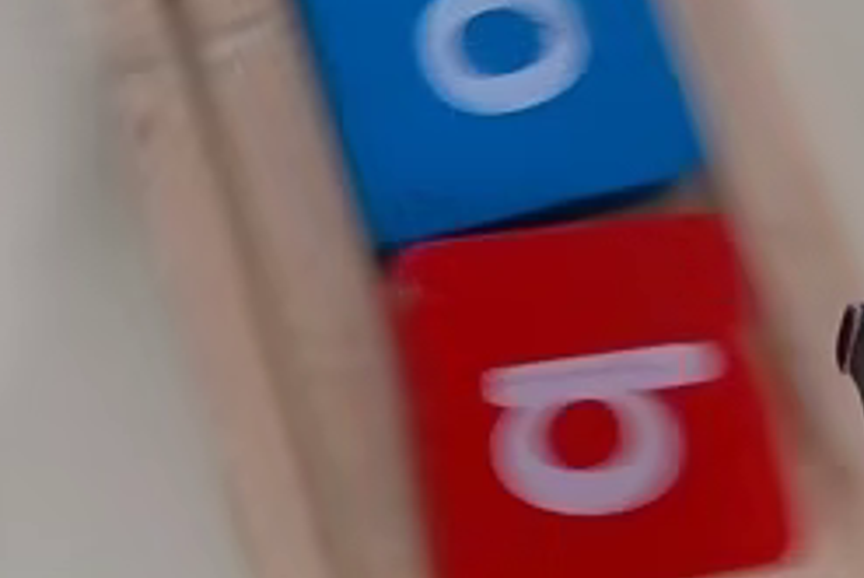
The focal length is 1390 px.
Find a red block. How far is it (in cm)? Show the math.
Position in the image: (596, 436)
Endpoints: (417, 435), (752, 379)
Apparent size = √((752 - 417)² + (435 - 379)²) = 340 px
Real size ≈ 2.7 cm
Distance = focal length · real size / apparent size = 1390 · 2.7 / 340 = 11.0 cm
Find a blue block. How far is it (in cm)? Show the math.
Position in the image: (487, 33)
Endpoints: (331, 97), (654, 16)
Apparent size = √((654 - 331)² + (97 - 16)²) = 333 px
Real size ≈ 2.9 cm
Distance = focal length · real size / apparent size = 1390 · 2.9 / 333 = 12.1 cm
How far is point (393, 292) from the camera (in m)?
0.117
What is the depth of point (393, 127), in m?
0.118
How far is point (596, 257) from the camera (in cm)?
11.1
